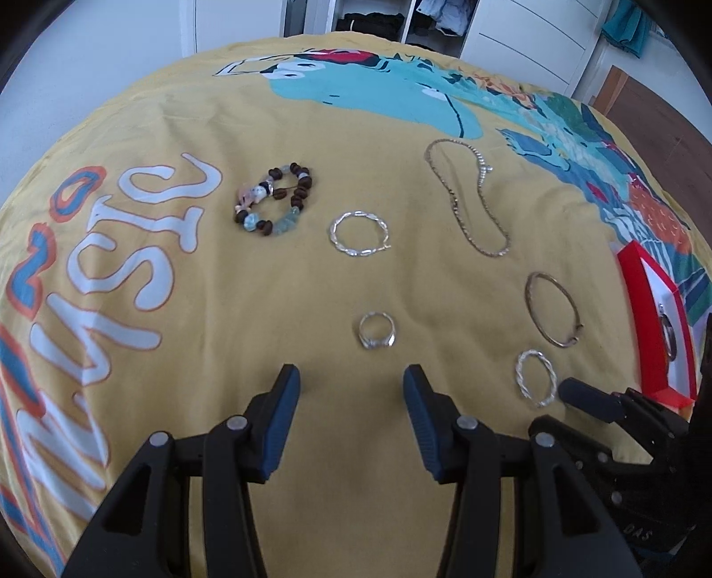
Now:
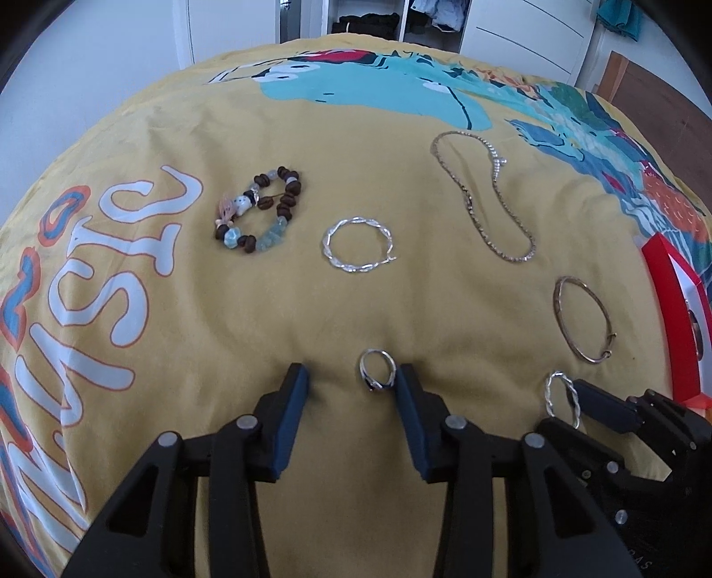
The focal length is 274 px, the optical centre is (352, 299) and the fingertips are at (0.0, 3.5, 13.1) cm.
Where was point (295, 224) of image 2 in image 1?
[306, 214]
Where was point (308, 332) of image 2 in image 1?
[316, 303]
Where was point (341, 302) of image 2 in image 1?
[345, 279]
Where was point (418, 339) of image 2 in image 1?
[407, 311]
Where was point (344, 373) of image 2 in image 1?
[347, 336]
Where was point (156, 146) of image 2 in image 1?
[174, 134]
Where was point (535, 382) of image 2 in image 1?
[507, 356]
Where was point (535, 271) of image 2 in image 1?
[509, 265]
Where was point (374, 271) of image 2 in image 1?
[372, 256]
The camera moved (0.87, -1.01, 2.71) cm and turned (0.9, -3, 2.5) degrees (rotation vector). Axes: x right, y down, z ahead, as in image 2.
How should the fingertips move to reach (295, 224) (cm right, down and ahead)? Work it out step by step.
In image 1: (306, 214)
Lens distortion: small
Without the rotation = (306, 214) rotated by (-0.9, 3, -2.5) degrees = (317, 221)
Shift in x = 317 - 295 = 22 px
Pixels from centre = 317 - 352 = -35 px
Depth = (focal length * move right - pixels from centre * move ahead) / shift = (274 * 0.87 - (-35) * 2.71) / 22 = (238.38 - (-94.85)) / 22 = 333.23 / 22 = 15.1 cm
Right of the camera: about -3.3 cm
Down from the camera: about -4.3 cm
From the fingertips = (right, down, depth) - fingertips = (-3.3, -4.3, 15.1) - (0.0, 3.5, 13.1) = (-3.3, -7.8, 2.0) cm
Would closing now pinch that exact spot? no
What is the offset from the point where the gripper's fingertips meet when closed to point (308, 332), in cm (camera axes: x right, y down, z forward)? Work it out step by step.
In image 1: (316, 303)
Lens distortion: small
Without the rotation = (316, 303) rotated by (-0.9, 3, -2.5) degrees = (331, 309)
Shift in x = 331 - 308 = 23 px
Pixels from centre = 331 - 352 = -21 px
Depth = (focal length * move right - pixels from centre * move ahead) / shift = (274 * 0.87 - (-21) * 2.71) / 23 = (238.38 - (-56.91)) / 23 = 295.29 / 23 = 12.8 cm
Right of the camera = (x - centre x) * depth / focal length = (308 - 352) * 12.8 / 274 = -2.1 cm
Down from the camera = (y - centre y) * depth / focal length = (332 - 299) * 12.8 / 274 = 1.5 cm
From the fingertips = (right, down, depth) - fingertips = (-2.1, 1.5, 12.8) - (0.0, 3.5, 13.1) = (-2.1, -2.0, -0.3) cm
Would closing now pinch that exact spot? no
